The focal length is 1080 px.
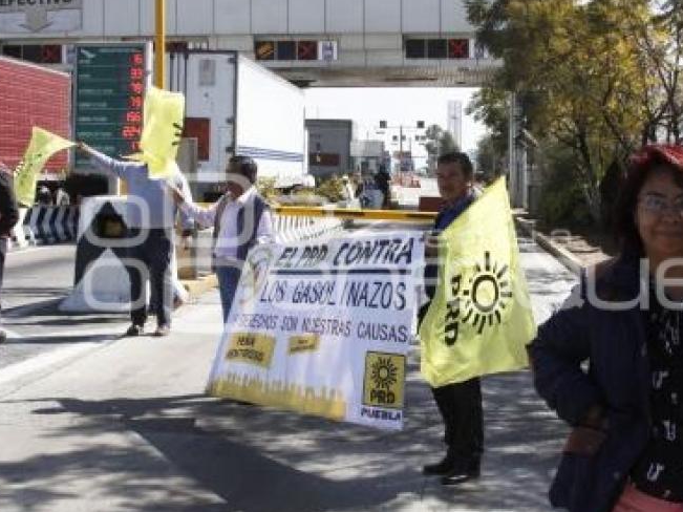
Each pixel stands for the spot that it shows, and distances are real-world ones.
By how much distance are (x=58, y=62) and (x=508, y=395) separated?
40629mm

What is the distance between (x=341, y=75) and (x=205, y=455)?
39.2 metres

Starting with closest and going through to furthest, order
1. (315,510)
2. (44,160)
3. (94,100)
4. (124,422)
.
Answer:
(315,510), (124,422), (44,160), (94,100)

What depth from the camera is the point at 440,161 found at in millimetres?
5799

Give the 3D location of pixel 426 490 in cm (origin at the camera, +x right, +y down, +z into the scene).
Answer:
(43, 119, 546)

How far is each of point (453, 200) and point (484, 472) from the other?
1.48 m

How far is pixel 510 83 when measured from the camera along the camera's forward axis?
90.8 feet

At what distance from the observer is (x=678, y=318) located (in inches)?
106

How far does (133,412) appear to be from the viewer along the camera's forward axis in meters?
7.17

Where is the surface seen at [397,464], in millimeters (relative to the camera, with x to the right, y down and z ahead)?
(309, 1155, 5966)

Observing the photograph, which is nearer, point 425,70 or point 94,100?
point 94,100

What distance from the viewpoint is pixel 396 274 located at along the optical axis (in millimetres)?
5896

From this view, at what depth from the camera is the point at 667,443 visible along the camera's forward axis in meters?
2.69

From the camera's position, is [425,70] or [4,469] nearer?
[4,469]

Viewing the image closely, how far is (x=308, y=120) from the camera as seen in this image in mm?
67207

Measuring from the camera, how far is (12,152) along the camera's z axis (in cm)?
2305

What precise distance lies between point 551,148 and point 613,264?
3122 centimetres

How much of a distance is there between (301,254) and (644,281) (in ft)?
13.6

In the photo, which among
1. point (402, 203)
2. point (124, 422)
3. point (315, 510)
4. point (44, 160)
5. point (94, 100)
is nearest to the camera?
point (315, 510)

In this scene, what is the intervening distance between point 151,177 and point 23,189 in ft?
3.62

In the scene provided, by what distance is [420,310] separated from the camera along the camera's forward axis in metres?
5.74

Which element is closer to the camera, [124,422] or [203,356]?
[124,422]

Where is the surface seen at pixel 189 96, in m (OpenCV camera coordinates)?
(-3.19, -3.36, 22.71)
